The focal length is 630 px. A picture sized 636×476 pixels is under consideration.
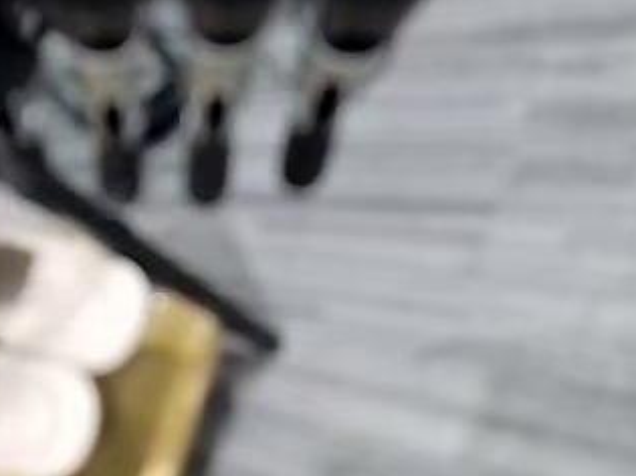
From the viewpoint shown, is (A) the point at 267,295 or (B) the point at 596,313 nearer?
(B) the point at 596,313

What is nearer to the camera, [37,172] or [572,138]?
[37,172]

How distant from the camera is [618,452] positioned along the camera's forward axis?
627 mm

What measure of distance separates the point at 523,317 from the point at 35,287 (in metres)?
0.487

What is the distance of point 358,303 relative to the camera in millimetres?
781

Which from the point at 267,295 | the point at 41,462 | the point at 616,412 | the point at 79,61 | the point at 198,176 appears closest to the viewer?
the point at 79,61

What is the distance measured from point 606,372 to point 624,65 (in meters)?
0.337

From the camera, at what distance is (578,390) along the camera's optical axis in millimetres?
662

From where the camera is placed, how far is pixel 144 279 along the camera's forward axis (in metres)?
0.553

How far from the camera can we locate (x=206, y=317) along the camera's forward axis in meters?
0.697

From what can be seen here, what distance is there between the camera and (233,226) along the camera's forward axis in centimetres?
90.5

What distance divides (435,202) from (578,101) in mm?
175

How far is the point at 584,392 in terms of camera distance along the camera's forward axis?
2.164 feet

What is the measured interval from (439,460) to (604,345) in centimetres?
18.7

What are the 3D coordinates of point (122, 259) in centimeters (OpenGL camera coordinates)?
(-16.0, -1.6, -51.1)

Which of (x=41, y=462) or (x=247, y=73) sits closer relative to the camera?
(x=247, y=73)

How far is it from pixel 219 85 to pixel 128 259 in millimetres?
404

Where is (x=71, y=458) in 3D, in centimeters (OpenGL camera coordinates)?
(-17.5, -15.9, -42.3)

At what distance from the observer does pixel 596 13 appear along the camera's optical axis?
0.838m

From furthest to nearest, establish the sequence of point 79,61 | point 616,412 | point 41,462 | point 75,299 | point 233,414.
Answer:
point 233,414
point 616,412
point 75,299
point 41,462
point 79,61

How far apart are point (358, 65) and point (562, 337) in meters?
0.615

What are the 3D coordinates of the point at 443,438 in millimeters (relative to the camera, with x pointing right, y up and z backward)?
(126, -207, -680)

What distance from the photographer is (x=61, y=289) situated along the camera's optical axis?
48.9 cm
